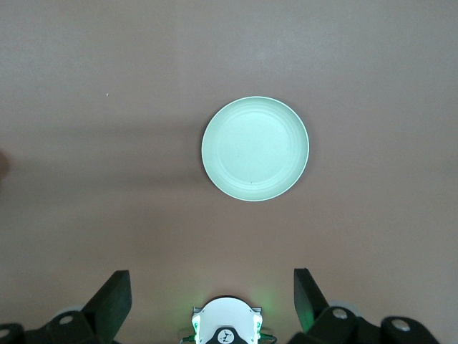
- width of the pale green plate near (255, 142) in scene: 0.225 m
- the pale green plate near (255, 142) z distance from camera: 0.594 m
